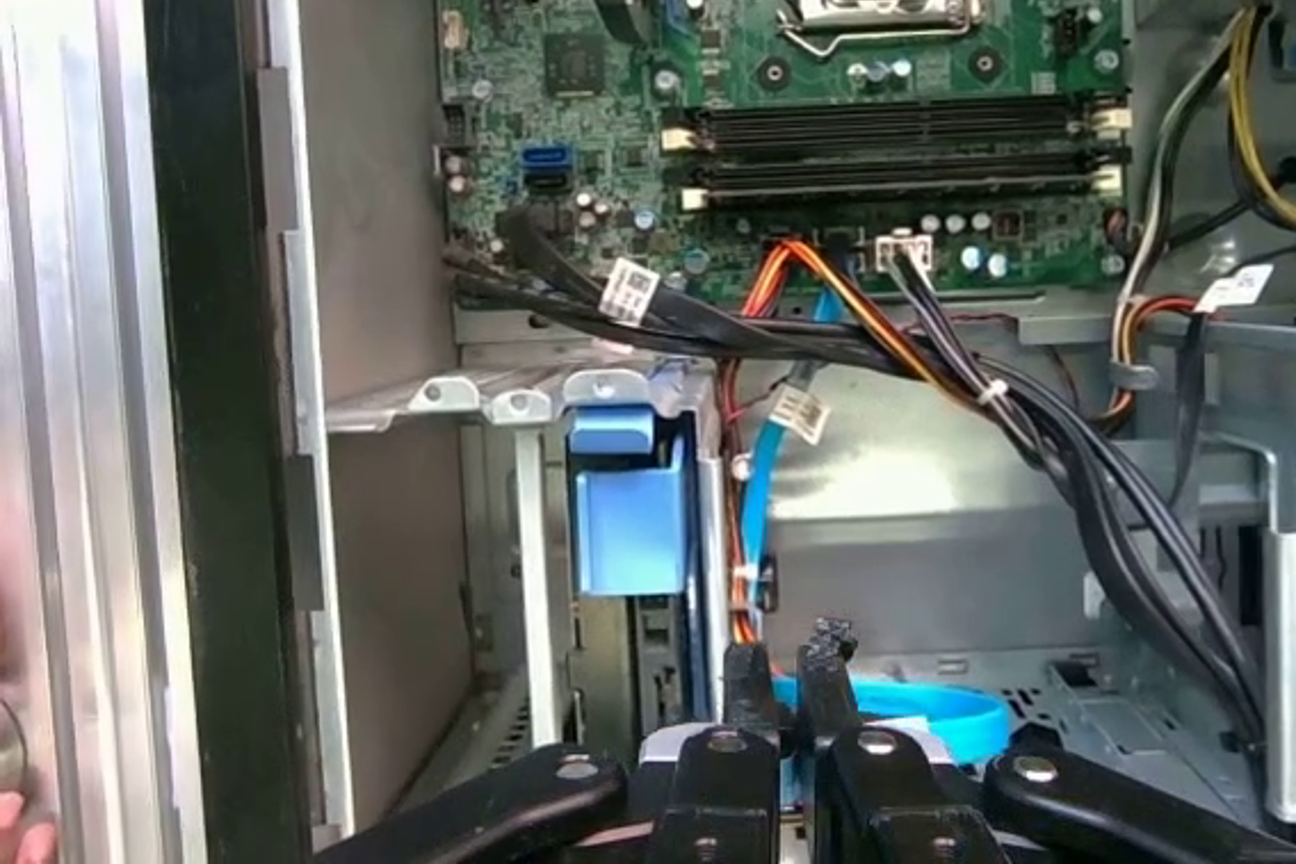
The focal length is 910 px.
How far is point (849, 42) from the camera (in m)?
0.322
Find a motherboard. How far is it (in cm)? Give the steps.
Location: (754, 7)
Edges: (441, 37), (1121, 37)
Size in pixels = 1121 − 441 = 680 px
Actual size ≈ 24.4 cm
Depth = focal length × actual size / size in pixels = 910 × 24.4 / 680 = 32.7 cm
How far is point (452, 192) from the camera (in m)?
0.326
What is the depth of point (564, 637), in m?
0.199
